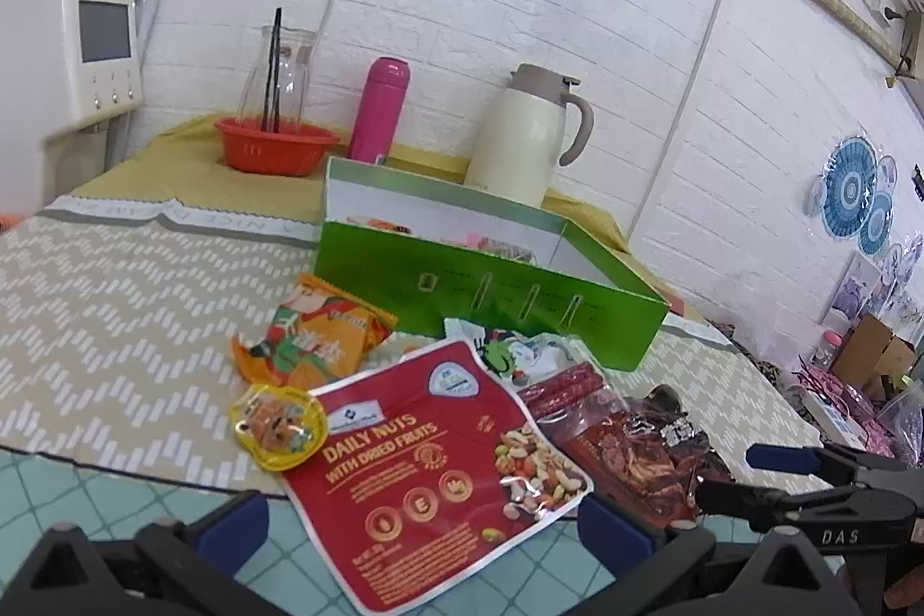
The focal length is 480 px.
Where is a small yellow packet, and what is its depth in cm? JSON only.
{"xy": [279, 425], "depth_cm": 19.9}
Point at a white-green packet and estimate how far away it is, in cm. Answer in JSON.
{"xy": [509, 348], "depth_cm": 29.8}
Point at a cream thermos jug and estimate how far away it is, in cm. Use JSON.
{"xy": [531, 134], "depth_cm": 64.3}
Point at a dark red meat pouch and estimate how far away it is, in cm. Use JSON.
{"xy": [637, 460], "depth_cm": 25.4}
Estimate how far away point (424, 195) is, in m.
0.47
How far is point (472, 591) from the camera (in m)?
0.18
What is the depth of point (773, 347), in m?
0.89
